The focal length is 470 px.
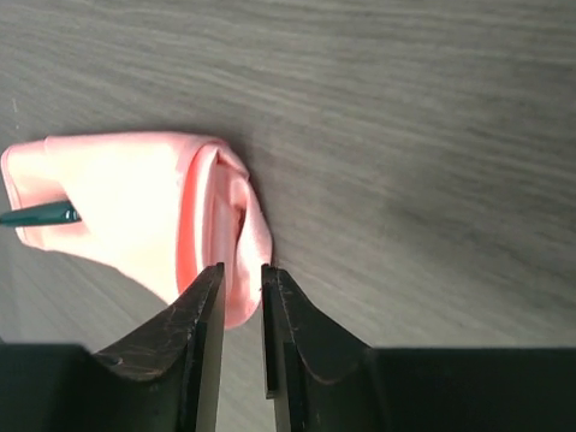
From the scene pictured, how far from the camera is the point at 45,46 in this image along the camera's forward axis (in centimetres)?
30.3

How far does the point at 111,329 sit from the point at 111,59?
0.195 m

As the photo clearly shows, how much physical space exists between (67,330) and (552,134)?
1.316 feet

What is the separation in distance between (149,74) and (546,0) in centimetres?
17.6

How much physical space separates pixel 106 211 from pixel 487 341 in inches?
7.59

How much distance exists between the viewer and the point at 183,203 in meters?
0.189

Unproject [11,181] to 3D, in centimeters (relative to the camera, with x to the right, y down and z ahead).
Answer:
(-20.7, -2.6, 33.6)

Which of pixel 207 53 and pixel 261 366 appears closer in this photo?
pixel 207 53

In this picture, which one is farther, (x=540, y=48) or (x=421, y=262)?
(x=421, y=262)

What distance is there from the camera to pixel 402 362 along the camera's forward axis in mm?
34

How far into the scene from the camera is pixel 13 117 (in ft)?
1.209

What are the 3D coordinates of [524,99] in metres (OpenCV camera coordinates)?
(0.062, -0.031, 0.129)

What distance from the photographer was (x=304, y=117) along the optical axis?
178 mm

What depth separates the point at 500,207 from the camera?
14.0 cm

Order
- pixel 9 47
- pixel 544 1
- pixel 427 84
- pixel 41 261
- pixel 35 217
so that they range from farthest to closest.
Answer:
pixel 41 261
pixel 9 47
pixel 35 217
pixel 427 84
pixel 544 1

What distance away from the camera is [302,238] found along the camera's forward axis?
0.192 m

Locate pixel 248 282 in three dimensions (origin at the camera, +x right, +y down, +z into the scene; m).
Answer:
(-0.017, 0.029, 0.203)

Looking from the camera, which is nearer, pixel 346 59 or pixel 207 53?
pixel 346 59

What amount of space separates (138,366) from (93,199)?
0.208m

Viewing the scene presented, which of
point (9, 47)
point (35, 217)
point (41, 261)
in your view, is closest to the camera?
point (35, 217)

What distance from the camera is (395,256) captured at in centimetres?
16.7

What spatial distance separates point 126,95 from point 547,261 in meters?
0.213

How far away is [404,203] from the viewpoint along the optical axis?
0.159 m
